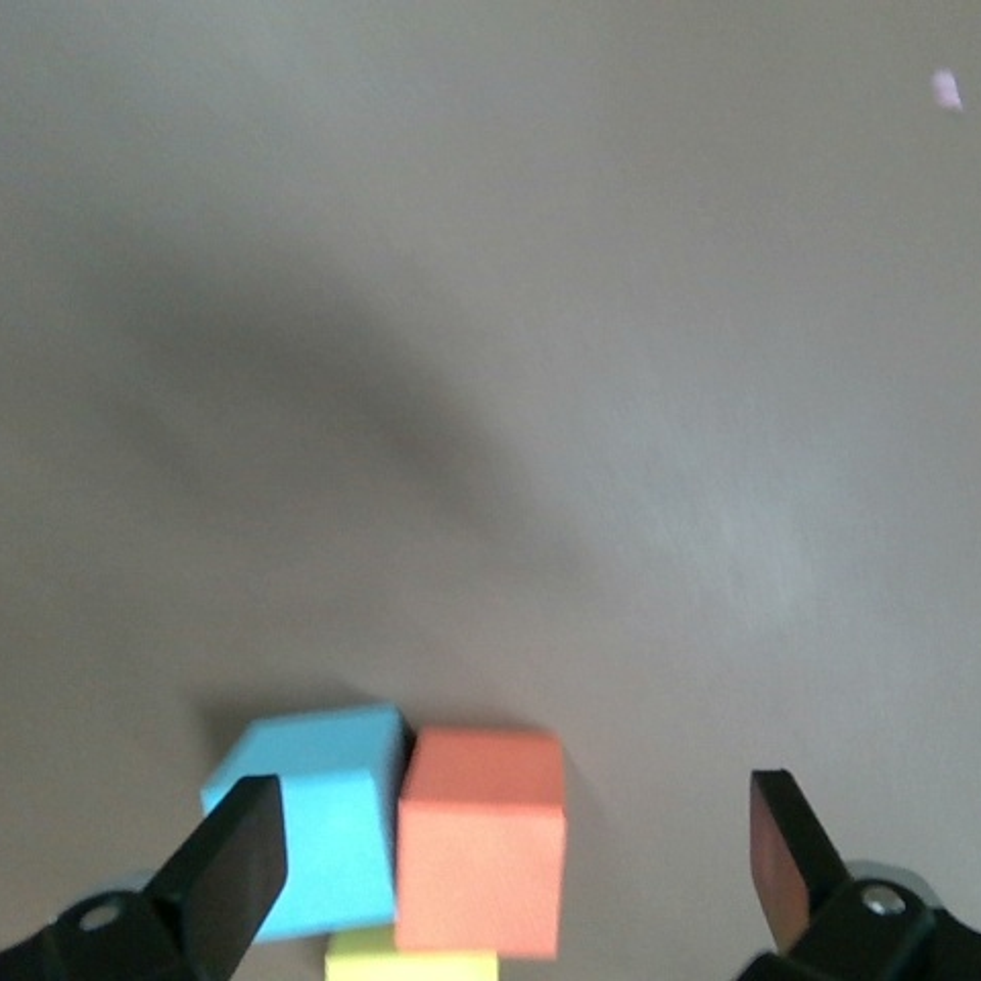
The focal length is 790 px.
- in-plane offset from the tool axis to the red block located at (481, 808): 21 mm left, 69 mm down
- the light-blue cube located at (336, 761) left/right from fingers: 76 mm left
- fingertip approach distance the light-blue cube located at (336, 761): 128 mm
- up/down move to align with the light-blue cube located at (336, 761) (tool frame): 56 mm down
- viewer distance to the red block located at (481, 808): 287 mm
